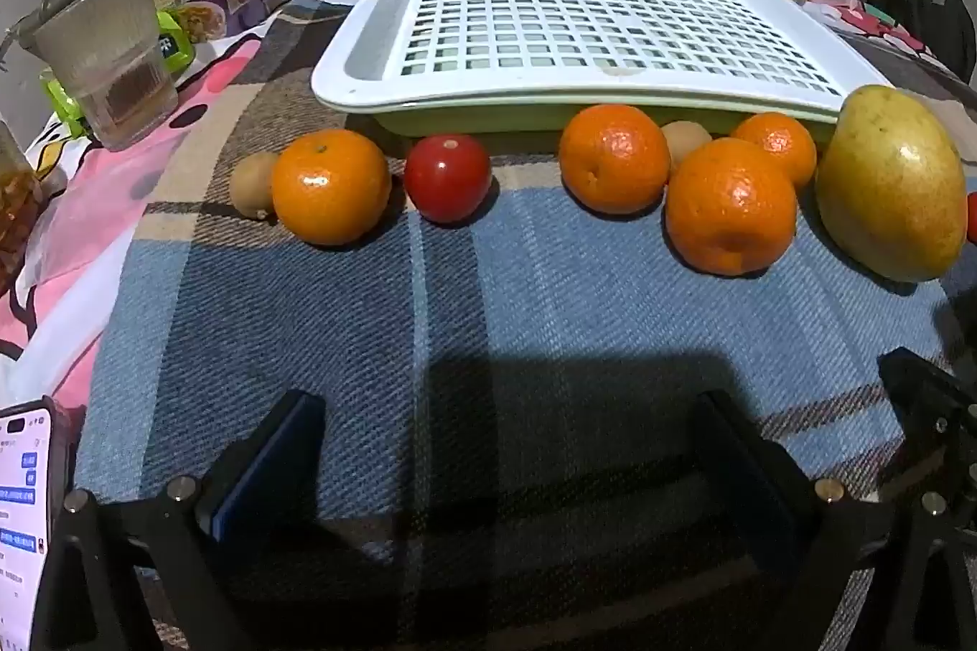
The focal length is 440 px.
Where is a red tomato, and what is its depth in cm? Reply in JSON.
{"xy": [449, 169], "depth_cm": 13.3}
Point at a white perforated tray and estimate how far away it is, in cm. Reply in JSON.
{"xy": [517, 20], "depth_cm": 23.2}
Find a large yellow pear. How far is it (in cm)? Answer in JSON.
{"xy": [871, 169], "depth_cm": 10.5}
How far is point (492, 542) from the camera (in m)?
0.09
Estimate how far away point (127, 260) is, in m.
0.13
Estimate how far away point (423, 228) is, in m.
0.15
